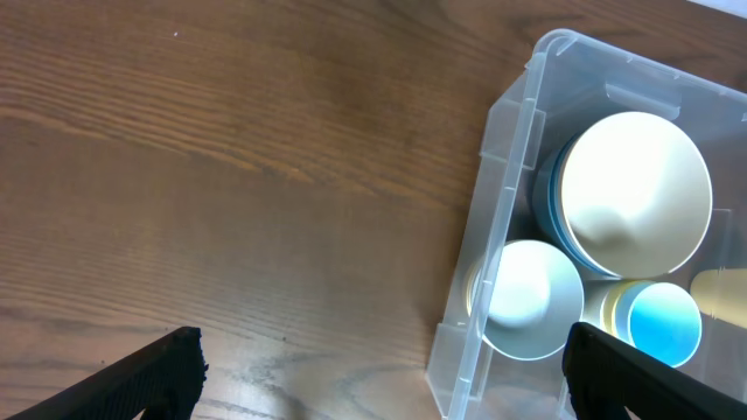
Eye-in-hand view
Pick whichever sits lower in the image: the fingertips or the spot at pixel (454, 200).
the fingertips

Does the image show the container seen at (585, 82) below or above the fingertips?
above

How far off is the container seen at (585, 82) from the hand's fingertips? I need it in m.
around 0.404 m

